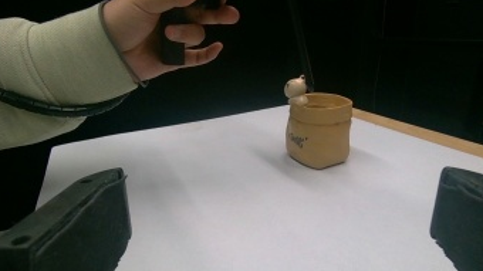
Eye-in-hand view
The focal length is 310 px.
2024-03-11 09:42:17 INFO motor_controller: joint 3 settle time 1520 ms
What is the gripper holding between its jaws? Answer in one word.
Nothing
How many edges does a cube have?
12 edges
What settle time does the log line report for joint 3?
The log reports a settle time of 1520 ms.
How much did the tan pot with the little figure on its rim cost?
I can't tell the price of the pot from a photo.
Would you mind estimating how wide the pot at (318, 129) is? Answer in a sentence.
Width-wise, the pot at (318, 129) comes in at 7.5 cm.
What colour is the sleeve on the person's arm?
Pale green
